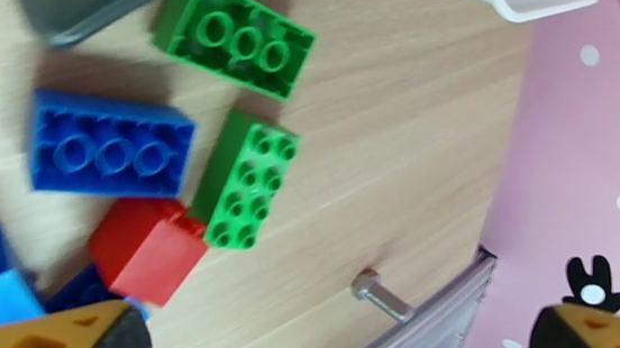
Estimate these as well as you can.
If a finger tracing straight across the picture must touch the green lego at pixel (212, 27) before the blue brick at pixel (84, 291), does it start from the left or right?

right

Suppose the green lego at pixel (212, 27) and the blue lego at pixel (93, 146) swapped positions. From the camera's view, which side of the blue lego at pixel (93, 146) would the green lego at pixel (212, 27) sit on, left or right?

left

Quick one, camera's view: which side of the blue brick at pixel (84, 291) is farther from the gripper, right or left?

left

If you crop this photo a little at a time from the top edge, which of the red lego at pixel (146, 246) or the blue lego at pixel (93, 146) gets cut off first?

the blue lego

